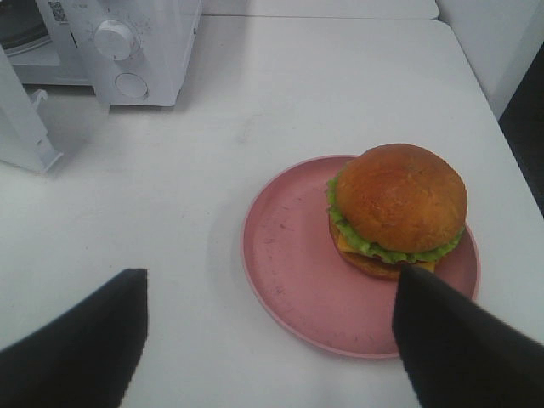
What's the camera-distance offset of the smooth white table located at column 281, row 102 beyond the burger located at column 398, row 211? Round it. 22 centimeters.
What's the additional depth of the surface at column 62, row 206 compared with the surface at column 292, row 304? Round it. 7 centimeters.
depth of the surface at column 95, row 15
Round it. 43 centimeters.
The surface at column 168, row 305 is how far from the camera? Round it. 37 centimeters.
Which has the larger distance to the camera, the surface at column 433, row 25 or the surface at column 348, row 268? The surface at column 433, row 25.
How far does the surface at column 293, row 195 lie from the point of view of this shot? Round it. 44 centimeters.
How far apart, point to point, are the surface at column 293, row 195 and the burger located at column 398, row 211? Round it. 13 centimeters.
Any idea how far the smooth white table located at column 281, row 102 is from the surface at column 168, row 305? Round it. 30 centimeters.
